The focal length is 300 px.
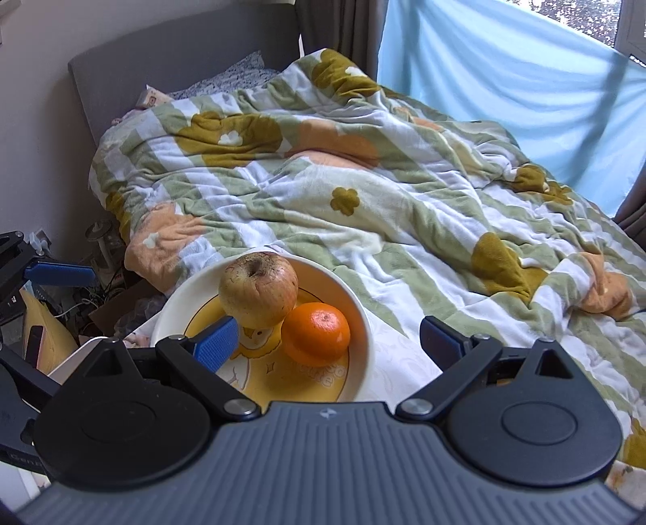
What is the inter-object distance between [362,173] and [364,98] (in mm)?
286

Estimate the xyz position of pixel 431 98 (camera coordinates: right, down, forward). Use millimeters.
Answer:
(492, -698, 1217)

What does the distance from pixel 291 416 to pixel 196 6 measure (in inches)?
52.99

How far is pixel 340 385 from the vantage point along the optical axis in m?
0.237

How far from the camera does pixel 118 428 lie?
0.135 ft

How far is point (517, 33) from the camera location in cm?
76.7

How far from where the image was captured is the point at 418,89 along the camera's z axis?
123.7 cm

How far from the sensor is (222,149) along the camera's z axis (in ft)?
2.590

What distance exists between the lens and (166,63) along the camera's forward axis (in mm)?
847

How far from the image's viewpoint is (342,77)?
2.731 feet

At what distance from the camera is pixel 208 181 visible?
0.723 meters

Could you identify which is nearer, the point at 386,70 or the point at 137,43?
the point at 137,43

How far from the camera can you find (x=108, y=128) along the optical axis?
30.48 inches

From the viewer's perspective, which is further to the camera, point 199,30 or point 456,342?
point 199,30

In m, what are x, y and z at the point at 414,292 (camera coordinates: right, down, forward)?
(0.156, 0.078, 0.514)

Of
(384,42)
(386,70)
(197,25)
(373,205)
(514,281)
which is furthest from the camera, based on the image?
(386,70)

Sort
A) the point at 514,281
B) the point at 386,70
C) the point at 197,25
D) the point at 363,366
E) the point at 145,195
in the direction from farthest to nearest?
1. the point at 386,70
2. the point at 197,25
3. the point at 145,195
4. the point at 514,281
5. the point at 363,366

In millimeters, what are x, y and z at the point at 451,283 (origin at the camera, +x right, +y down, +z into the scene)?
(244, 68, 545)

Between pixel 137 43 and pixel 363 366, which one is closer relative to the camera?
pixel 363 366

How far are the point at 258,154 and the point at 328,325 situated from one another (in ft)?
2.279

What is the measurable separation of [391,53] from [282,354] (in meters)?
1.428

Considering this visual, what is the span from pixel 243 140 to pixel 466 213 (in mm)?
634

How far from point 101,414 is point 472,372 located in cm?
9.0
